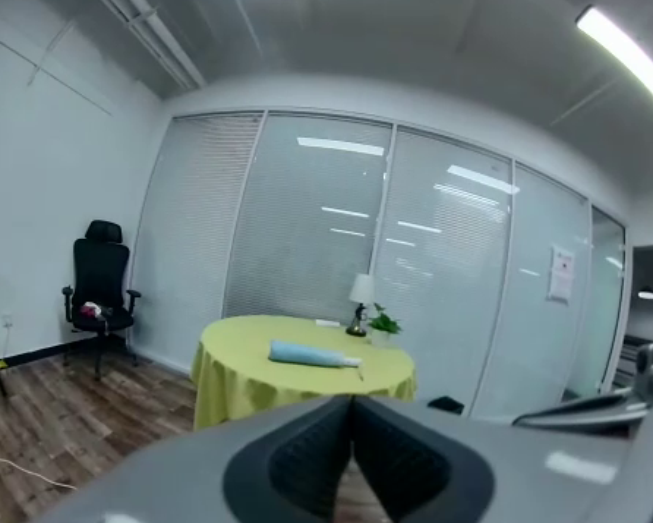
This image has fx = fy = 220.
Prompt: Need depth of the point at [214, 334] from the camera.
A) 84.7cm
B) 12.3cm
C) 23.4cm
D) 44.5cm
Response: A) 84.7cm

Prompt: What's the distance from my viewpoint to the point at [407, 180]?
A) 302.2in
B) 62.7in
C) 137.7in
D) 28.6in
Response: B) 62.7in

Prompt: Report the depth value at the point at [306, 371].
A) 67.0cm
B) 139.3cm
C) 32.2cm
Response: A) 67.0cm

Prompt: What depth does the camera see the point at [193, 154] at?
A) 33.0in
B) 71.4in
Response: B) 71.4in

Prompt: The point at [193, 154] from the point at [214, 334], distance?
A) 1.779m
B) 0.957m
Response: A) 1.779m

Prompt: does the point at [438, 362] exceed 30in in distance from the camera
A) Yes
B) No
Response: A) Yes

